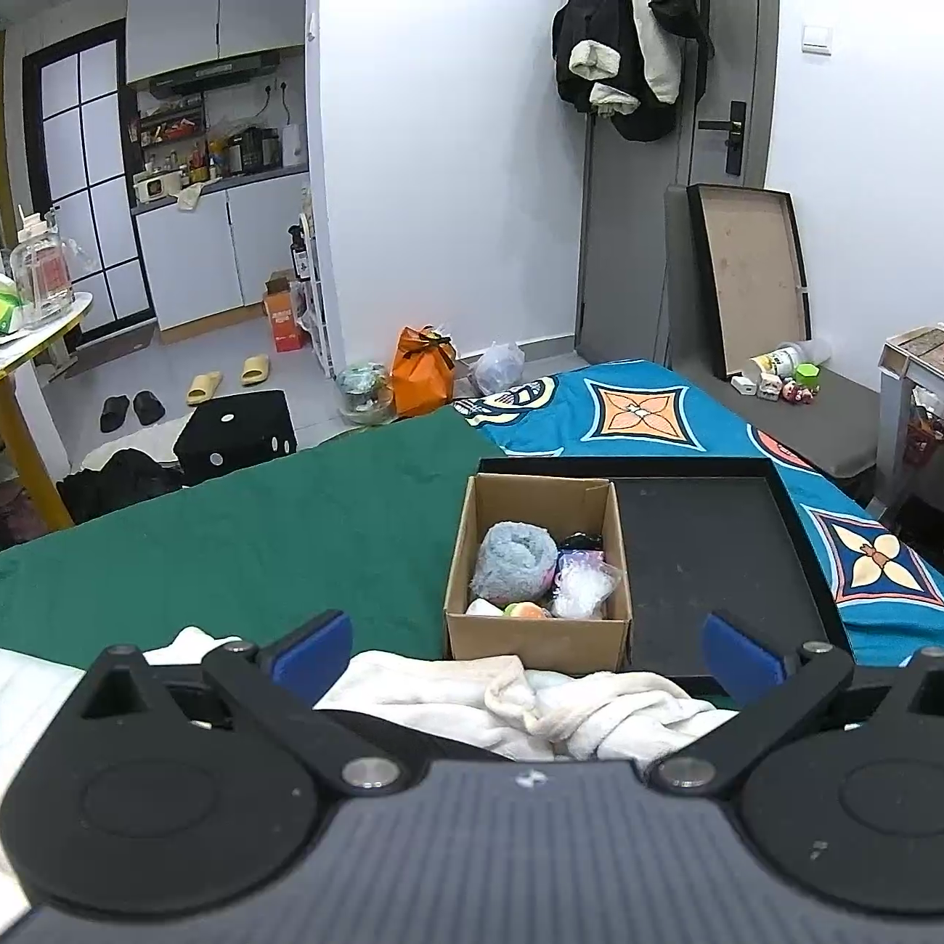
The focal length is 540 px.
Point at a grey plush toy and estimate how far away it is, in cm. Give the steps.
Position in the image: (518, 555)
Edge pixels: (478, 556), (553, 574)
Span in pixels = sqrt((553 - 478)^2 + (574 - 556)^2) = 77 px
True span ≈ 7.5 cm
Depth = focal length * true span / span in pixels = 540 * 7.5 / 77 = 52.6 cm
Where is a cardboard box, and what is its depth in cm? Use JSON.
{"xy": [566, 506], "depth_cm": 57.8}
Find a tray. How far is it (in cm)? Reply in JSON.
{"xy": [711, 532], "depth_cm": 63.5}
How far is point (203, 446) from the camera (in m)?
1.16
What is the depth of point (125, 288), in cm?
230.7
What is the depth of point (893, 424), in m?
0.69
